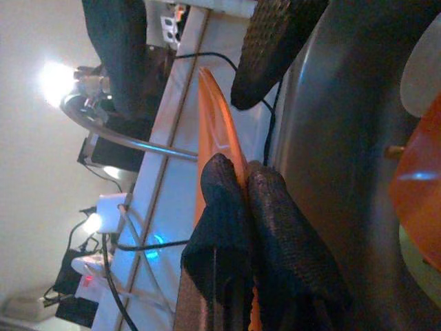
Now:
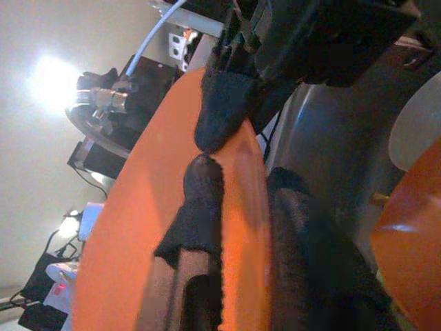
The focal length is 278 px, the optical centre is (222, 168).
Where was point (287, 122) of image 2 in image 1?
[290, 86]
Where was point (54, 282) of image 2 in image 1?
[81, 275]
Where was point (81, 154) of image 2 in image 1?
[88, 150]
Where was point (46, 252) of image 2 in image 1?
[69, 248]
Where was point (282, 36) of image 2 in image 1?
moved
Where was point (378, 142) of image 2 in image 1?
[389, 92]
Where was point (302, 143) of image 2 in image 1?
[308, 106]
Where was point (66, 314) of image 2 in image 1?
[97, 303]
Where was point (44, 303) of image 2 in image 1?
[76, 296]
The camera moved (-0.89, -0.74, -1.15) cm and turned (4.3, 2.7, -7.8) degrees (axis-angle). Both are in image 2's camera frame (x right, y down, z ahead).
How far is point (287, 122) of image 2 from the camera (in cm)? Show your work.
Same point in image 1: (290, 86)
Lens distortion: small
Corrected for the turn = (290, 86) rotated by (-4.3, -2.7, 7.8) degrees = (284, 118)
Shift in y = 118 − 122 = -4 px, too small to triangulate
Estimated depth ≈ 53.5 cm
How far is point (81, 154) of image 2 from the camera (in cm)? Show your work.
Same point in image 1: (88, 150)
Lens distortion: small
Corrected for the turn = (88, 150) rotated by (-4.3, -2.7, 7.8) degrees = (75, 151)
Shift in x = 75 − 81 = -6 px, too small to triangulate
Estimated depth ≈ 67.2 cm
